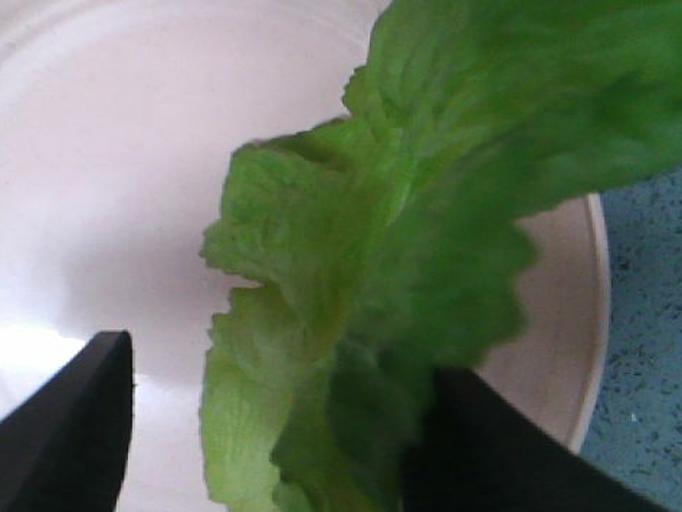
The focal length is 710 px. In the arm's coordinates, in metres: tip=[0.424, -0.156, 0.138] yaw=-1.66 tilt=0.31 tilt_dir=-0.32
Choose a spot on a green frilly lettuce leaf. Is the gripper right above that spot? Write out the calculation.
Green frilly lettuce leaf: pixel (548, 68)
Where the gripper would land: (247, 316)
Offset right in the picture ≈ 0.036 m
Offset up in the picture ≈ 0.052 m
Picture right, in the arm's axes = (cos(yaw), sin(yaw)) = (cos(-1.66), sin(-1.66)) = (-0.089, -0.996)
Picture up, in the arm's axes = (-sin(yaw), cos(yaw)) = (0.996, -0.089)
Move = offset right × picture right + offset up × picture up = 0.036 × (-0.089, -0.996) + 0.052 × (0.996, -0.089) = (0.049, -0.040) m
New position = tip + move = (0.424, -0.156) + (0.049, -0.040) = (0.473, -0.196) m
Distance to move = √(0.049² + (-0.040)²) = 0.063 m
Lined up (within 0.02 m)? 0.063 ≥ 0.02, so no
